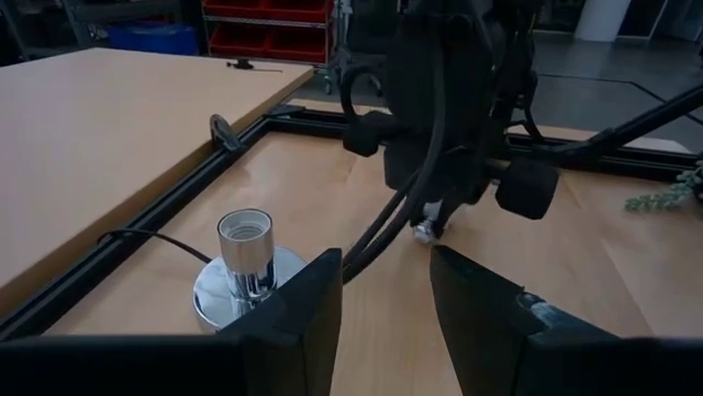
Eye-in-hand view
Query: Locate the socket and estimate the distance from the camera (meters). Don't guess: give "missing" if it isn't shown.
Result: (244, 267), 0.27 m
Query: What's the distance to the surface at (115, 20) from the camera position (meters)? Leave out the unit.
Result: 2.95
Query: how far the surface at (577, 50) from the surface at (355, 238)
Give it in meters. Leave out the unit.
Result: 6.20
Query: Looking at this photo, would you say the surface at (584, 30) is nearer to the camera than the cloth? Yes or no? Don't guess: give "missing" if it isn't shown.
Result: missing
